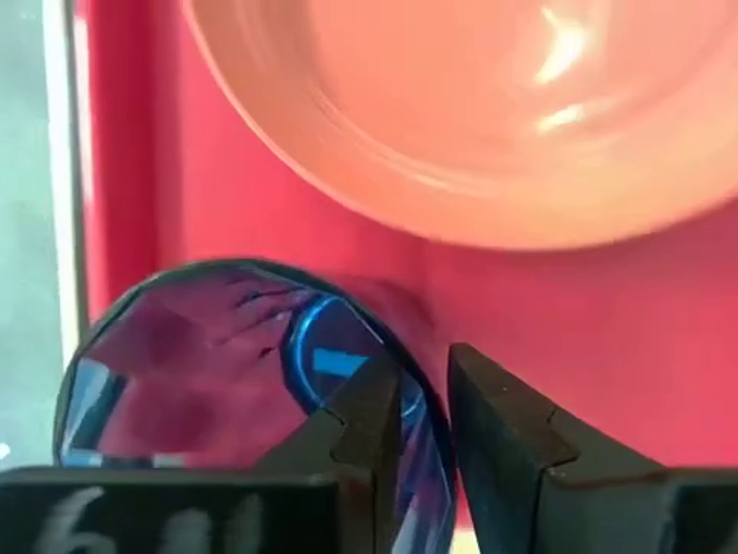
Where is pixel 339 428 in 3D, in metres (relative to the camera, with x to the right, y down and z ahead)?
(-0.004, 0.021, 0.068)

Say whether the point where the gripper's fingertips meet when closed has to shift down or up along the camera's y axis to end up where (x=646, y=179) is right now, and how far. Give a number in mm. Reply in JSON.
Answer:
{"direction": "up", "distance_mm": 54}

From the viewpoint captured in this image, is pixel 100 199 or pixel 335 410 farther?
pixel 100 199

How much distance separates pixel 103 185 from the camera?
8.33 inches

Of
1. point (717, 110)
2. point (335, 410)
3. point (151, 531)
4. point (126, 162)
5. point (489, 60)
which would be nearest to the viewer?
point (151, 531)

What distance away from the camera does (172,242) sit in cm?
22.8

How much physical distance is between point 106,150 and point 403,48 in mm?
130

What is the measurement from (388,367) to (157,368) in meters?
0.07

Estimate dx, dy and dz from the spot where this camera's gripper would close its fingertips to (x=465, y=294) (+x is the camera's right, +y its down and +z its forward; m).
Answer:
(0.026, -0.013, 0.095)

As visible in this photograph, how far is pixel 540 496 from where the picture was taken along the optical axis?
58 mm

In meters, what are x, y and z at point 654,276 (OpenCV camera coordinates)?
(0.111, 0.000, 0.189)

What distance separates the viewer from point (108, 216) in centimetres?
21.3

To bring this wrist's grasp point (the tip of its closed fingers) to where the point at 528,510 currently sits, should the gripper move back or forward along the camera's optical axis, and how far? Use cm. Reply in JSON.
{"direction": "back", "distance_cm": 4.7}

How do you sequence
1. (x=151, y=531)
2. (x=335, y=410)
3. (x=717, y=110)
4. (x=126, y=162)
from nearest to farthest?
(x=151, y=531), (x=335, y=410), (x=717, y=110), (x=126, y=162)

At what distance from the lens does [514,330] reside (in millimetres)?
201

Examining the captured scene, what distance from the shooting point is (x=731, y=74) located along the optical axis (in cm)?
16.9

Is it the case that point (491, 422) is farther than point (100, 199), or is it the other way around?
point (100, 199)

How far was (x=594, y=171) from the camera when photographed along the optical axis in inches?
6.99

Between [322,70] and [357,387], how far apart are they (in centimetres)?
15.7

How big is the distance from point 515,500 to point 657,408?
158 millimetres

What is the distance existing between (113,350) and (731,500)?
0.12m

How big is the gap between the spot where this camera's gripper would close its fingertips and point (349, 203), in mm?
83

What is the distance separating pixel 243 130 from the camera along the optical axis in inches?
8.59

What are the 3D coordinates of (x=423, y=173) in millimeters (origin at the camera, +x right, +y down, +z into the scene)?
(21, -40, 191)

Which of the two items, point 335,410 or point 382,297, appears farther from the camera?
point 382,297

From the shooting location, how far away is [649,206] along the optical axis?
0.520 feet
